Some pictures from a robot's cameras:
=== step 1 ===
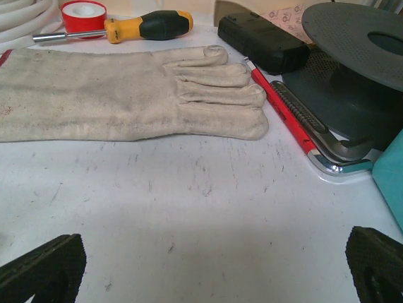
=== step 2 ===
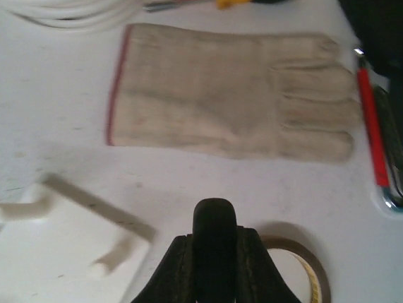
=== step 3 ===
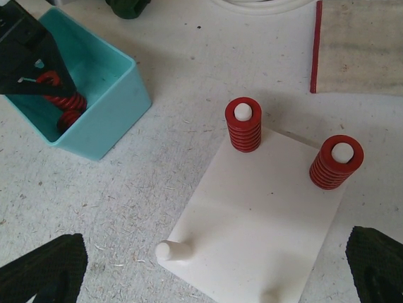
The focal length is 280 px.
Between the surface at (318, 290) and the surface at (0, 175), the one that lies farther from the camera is the surface at (0, 175).
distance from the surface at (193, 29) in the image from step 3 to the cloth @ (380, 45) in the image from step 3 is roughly 0.214m
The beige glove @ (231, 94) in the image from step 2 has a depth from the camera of 0.266m.
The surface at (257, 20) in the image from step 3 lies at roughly 0.337m from the camera.
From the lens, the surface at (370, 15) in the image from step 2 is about 0.283m away.
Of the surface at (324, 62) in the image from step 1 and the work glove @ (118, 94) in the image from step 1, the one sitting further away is the surface at (324, 62) in the image from step 1.
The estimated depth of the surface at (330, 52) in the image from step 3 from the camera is 0.283m.
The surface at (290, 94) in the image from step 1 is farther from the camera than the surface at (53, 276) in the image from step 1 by 0.208m.
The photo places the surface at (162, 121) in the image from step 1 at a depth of 0.219m.
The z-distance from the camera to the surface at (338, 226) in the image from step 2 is 0.269m.
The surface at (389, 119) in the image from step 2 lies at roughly 0.282m from the camera.
